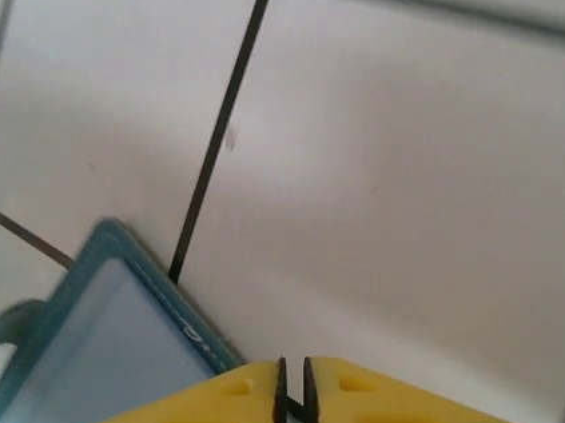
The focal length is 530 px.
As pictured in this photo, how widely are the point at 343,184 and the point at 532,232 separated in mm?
41

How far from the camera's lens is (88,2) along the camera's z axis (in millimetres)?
159

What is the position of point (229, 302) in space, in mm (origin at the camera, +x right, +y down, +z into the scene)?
(-14, 24, 139)

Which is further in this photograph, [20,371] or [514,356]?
[20,371]

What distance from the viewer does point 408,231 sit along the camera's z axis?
0.116 meters

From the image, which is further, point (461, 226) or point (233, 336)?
point (233, 336)

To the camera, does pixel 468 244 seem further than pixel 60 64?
No

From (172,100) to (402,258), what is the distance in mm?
76

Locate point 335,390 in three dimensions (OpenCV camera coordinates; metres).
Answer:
(0.008, 0.026, 0.077)

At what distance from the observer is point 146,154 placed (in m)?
0.150

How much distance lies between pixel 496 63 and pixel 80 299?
0.132 metres

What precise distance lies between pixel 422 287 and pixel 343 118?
42mm

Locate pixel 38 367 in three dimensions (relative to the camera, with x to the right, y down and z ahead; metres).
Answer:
(-0.078, 0.050, 0.170)

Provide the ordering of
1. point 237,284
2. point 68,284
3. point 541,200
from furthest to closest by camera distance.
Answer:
point 68,284 → point 237,284 → point 541,200

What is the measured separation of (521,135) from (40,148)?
14.3cm

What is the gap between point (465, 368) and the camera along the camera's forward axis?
4.40 inches

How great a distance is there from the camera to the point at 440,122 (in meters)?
0.112

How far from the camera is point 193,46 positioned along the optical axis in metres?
0.142

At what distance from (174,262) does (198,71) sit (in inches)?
2.07

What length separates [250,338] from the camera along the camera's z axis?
0.446 feet

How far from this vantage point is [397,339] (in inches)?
4.66

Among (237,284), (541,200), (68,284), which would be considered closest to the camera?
(541,200)

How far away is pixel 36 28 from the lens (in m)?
0.170
